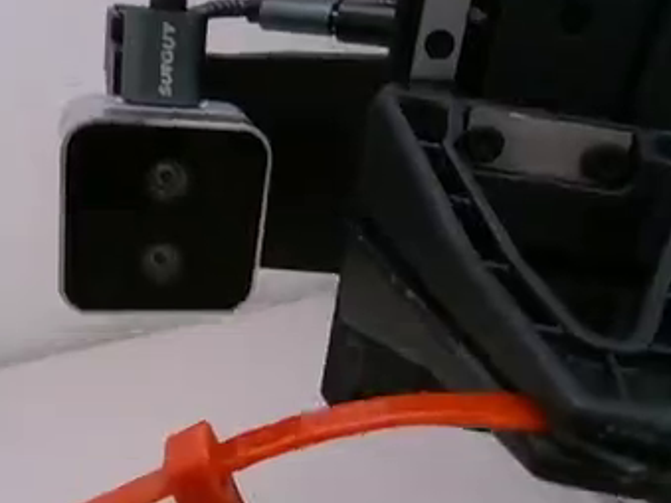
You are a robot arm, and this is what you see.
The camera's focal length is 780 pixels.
For point 293,22 versus point 163,426, closer to the camera is point 293,22.
Point 511,418 lies at roughly 94mm from the camera.
From where the picture was taken, point 18,391 is about 828mm away.
Along the camera's viewing axis, point 50,472 is 691mm out.
Point 212,86 has a depth from the camera of 164mm.
